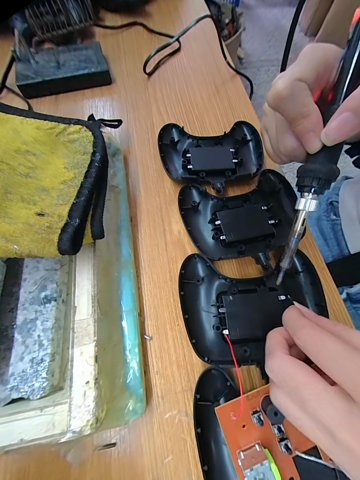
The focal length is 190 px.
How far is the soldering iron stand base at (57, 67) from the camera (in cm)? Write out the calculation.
Edges: (15, 78), (107, 62)
Actual size ~ 14.3 cm
Size in pixels = sqrt((107 - 15)**2 + (78 - 62)**2) = 93 px
Depth = focal length * actual size / size in pixels = 190 * 14.3 / 93 = 29.2 cm
